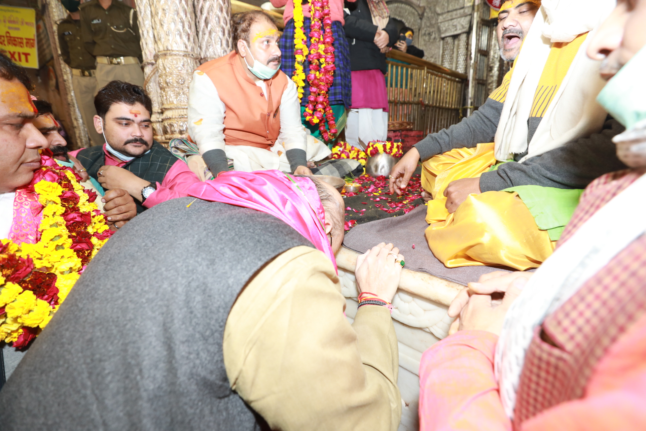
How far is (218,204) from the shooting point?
2.94ft

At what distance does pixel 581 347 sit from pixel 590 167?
112 cm

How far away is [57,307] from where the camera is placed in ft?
4.48

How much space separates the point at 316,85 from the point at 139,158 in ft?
7.07

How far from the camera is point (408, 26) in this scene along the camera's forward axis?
32.5ft

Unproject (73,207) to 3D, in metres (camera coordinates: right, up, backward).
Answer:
(-1.25, 0.04, -1.58)

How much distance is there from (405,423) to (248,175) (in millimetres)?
1373

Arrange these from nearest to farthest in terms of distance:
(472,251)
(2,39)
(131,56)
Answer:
(472,251), (131,56), (2,39)

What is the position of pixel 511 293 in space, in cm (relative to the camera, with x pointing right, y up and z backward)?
(44, -18, -74)

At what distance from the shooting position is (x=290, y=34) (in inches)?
140

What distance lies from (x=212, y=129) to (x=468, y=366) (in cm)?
239

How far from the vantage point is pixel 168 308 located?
2.21ft

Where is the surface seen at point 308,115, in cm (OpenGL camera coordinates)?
(-17, 117, -369)

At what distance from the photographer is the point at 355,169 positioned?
3.54m

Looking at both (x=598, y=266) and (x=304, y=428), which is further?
(x=304, y=428)

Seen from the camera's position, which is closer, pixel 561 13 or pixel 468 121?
pixel 561 13

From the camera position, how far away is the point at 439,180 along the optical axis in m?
2.03

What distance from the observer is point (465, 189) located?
158 centimetres

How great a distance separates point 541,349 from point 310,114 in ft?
11.7

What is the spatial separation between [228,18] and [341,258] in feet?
10.2

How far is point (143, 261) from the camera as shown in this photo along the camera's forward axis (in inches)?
29.2

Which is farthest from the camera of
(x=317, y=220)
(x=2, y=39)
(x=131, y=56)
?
(x=2, y=39)

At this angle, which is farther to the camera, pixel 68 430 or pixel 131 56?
pixel 131 56
